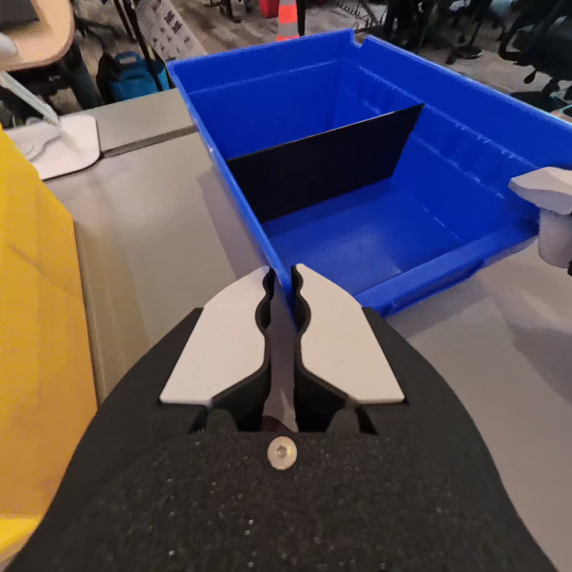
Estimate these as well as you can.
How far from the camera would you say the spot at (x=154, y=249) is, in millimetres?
246 millimetres
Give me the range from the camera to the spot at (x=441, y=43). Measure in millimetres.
2344 millimetres
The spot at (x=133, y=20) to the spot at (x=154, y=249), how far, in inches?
65.4 inches
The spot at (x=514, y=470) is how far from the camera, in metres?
0.143 metres
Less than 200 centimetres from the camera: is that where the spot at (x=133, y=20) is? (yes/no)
yes
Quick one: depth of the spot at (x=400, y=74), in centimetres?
23.5 centimetres
